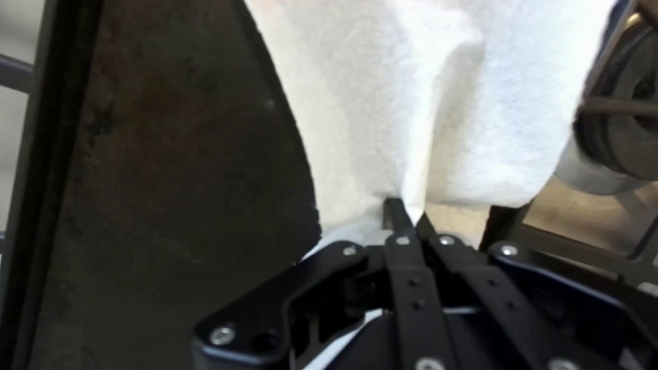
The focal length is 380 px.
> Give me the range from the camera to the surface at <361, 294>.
The distance between the lens and the surface at <361, 294> is 12.3 cm.
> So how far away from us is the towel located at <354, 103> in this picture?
The towel located at <354, 103> has a depth from the camera of 14.8 cm.
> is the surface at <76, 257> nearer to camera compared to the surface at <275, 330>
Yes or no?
no
